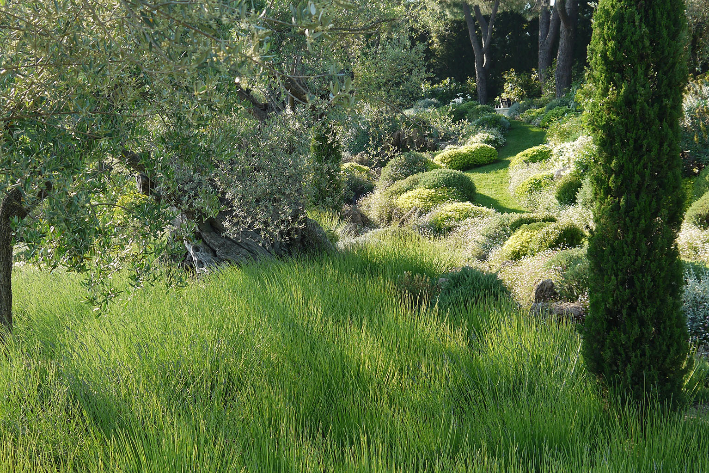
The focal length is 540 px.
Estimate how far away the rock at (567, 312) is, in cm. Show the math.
Edge pixels: (551, 307), (585, 317)
True size ≈ 40.0 cm
Apparent size = √((585 - 551)² + (317 - 307)²) = 35 px
Distance = focal length · true size / apparent size = 540 · 40.0 / 35 = 617.1 cm
